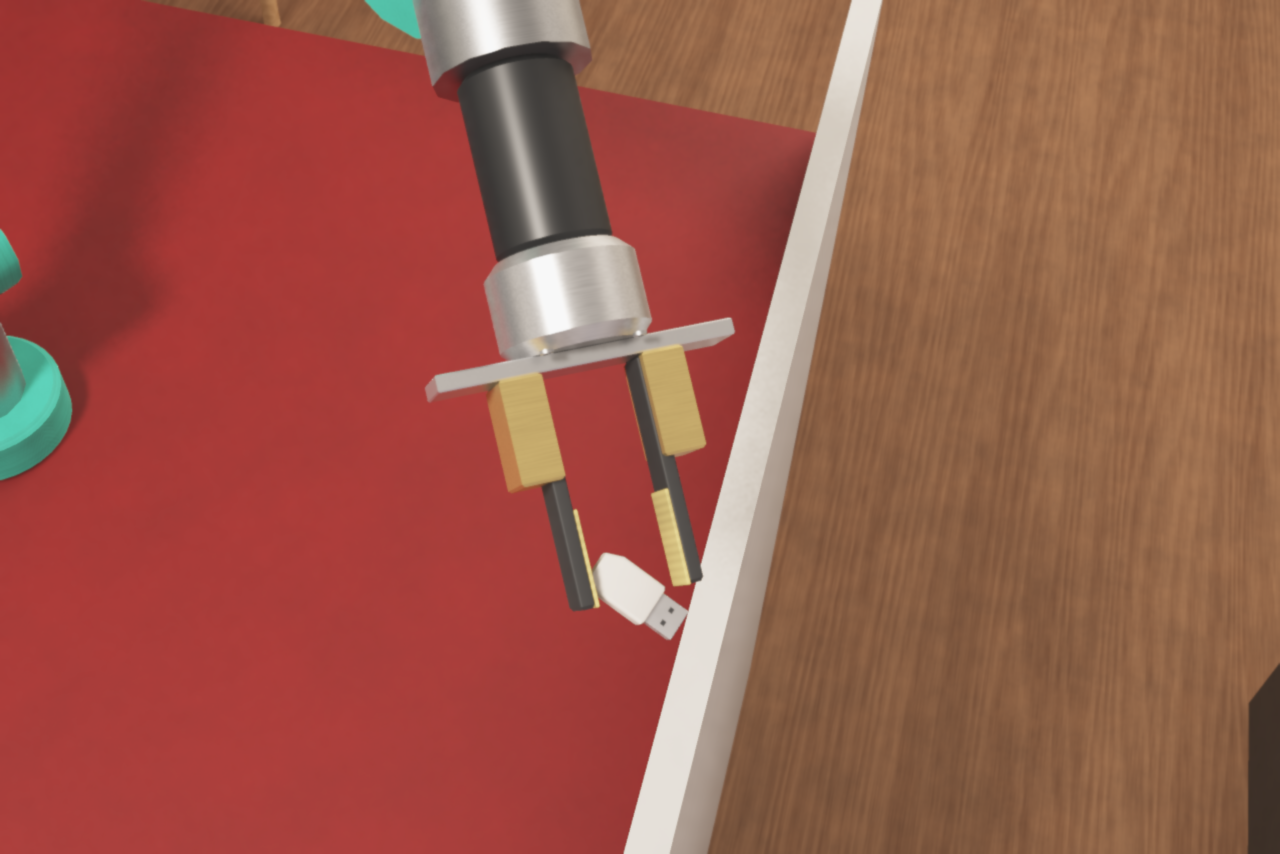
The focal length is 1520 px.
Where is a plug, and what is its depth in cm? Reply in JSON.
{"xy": [636, 595], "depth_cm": 53.1}
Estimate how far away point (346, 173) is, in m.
1.159
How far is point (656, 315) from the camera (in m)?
1.083
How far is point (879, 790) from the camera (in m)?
1.830
